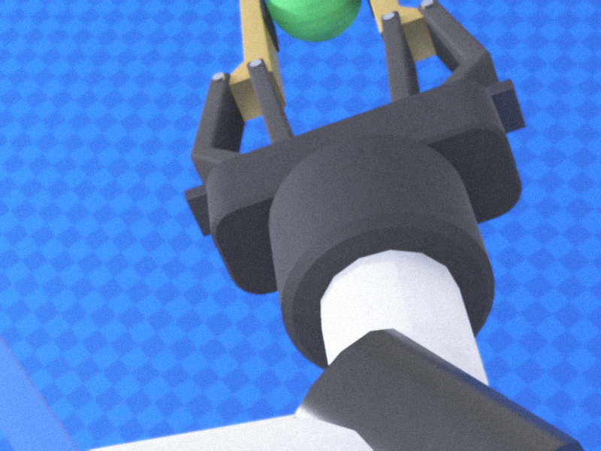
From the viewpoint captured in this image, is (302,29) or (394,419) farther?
(302,29)

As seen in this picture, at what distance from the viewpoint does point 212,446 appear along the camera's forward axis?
37.6cm

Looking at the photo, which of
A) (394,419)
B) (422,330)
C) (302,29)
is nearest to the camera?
(394,419)

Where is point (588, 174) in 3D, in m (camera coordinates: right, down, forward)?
(0.346, -0.061, 1.813)

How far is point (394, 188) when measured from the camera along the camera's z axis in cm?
44.7

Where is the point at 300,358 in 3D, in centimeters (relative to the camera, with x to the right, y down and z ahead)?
(0.0, 15.3, 174.4)

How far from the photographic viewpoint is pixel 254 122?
77.13 inches

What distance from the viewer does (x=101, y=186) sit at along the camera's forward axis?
1.947 metres

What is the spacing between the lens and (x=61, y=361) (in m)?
1.803

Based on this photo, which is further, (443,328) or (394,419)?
(443,328)

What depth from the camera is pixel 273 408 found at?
1.713 m

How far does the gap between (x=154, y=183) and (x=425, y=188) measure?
149.9 centimetres

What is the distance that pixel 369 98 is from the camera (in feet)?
6.382

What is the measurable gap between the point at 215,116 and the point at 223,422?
1.197 meters

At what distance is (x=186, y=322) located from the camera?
70.92 inches

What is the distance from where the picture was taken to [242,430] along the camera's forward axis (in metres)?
0.382

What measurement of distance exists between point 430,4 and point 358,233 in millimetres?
150

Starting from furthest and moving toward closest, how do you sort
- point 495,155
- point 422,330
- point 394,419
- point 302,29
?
point 302,29 → point 495,155 → point 422,330 → point 394,419

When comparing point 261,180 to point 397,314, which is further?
point 261,180

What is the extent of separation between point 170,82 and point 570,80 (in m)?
0.529

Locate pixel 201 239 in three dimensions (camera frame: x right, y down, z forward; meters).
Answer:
(-0.122, 0.017, 1.867)

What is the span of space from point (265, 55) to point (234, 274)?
0.110 metres

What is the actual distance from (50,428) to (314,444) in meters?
0.267
